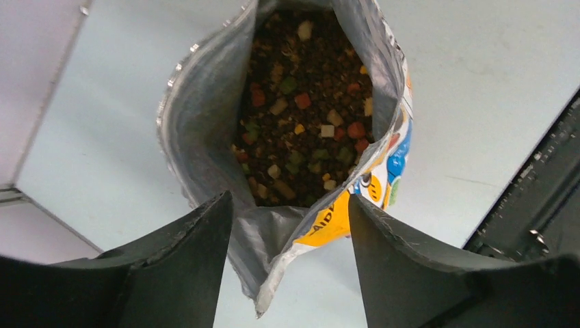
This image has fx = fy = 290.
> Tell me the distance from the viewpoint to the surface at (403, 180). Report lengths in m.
0.419m.
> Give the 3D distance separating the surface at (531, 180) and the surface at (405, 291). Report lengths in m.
0.425m.
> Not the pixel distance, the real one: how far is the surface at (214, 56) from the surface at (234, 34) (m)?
0.018m.
